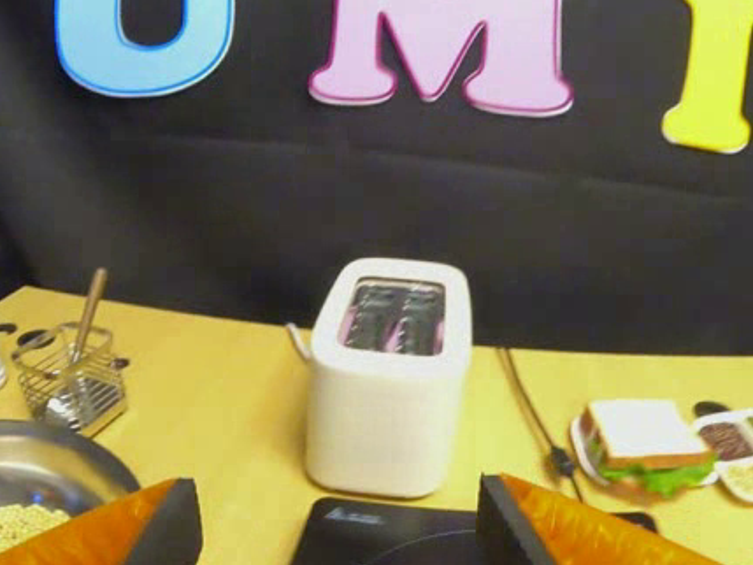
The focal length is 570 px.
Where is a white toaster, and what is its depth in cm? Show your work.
Pixel: (394, 341)
Endpoints: (313, 370), (462, 384)
Size in the image = sqrt((462 - 313)^2 + (384 - 370)^2) = 150 px
True size ≈ 11.3 cm
Depth = focal length * true size / size in the image = 570 * 11.3 / 150 = 42.9 cm
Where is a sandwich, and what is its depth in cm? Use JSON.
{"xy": [643, 446], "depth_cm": 43.2}
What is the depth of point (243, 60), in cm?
77.1
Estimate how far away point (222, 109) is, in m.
0.794
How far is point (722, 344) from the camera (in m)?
0.810
